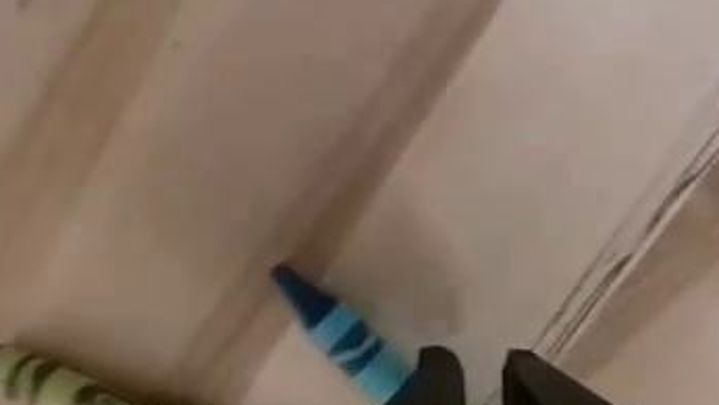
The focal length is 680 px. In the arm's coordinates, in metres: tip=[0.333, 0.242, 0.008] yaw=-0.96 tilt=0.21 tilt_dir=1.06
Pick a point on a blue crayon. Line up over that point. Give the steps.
Blue crayon: pixel (341, 329)
Spot straight below the gripper: (490, 351)
Offset right in the picture ≈ -0.027 m
Offset up in the picture ≈ 0.005 m
Picture right, in the arm's axes = (cos(yaw), sin(yaw)) = (cos(-0.96), sin(-0.96)) = (0.574, -0.819)
Picture up, in the arm's axes = (-sin(yaw), cos(yaw)) = (0.819, 0.574)
Move = offset right × picture right + offset up × picture up = -0.027 × (0.574, -0.819) + 0.005 × (0.819, 0.574) = (-0.011, 0.025) m
Goal = tip + move = (0.333, 0.242) + (-0.011, 0.025) = (0.322, 0.267) m
Distance to move = √((-0.011)² + 0.025²) = 0.027 m
Lined up already (within 0.02 m)? 0.027 ≥ 0.02, so no
